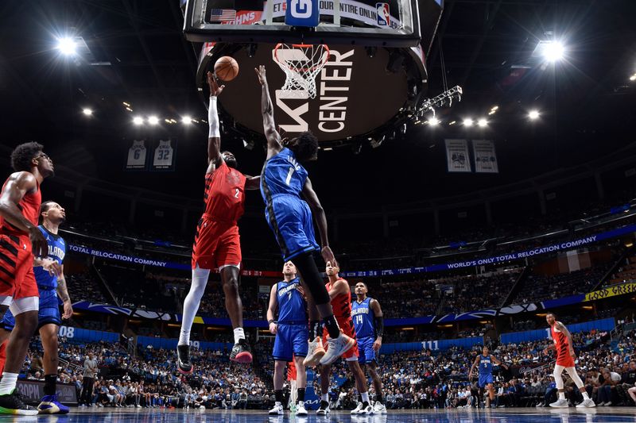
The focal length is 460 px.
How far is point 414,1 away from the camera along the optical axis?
20.2ft

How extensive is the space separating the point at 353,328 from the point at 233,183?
14.0 feet

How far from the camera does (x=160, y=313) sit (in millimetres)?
30328

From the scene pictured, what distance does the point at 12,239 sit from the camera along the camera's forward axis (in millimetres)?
4020

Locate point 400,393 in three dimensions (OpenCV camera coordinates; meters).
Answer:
(3.97, 8.79, 22.12)

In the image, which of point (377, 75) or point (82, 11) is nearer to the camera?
point (377, 75)

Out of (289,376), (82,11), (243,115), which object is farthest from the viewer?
(82,11)

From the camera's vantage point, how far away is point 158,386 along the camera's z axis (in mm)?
19844

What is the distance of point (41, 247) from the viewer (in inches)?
142

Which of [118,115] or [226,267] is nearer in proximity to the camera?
[226,267]

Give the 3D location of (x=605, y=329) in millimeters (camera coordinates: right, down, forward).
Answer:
(15845, 6531, 25266)

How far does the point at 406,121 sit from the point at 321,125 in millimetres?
2846

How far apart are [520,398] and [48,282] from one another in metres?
16.0

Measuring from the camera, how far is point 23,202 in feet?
14.1

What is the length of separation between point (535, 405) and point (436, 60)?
1413 centimetres

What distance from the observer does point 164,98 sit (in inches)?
904

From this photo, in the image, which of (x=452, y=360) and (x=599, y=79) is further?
(x=452, y=360)

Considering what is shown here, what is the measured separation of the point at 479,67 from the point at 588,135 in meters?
12.5

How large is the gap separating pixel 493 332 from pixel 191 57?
26.6 metres

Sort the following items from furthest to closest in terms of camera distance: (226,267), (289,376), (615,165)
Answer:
(615,165), (289,376), (226,267)

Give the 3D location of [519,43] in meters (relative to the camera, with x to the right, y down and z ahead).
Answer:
(8.34, -6.97, 18.95)

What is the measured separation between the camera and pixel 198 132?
85.7ft

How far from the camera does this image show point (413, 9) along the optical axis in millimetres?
6145
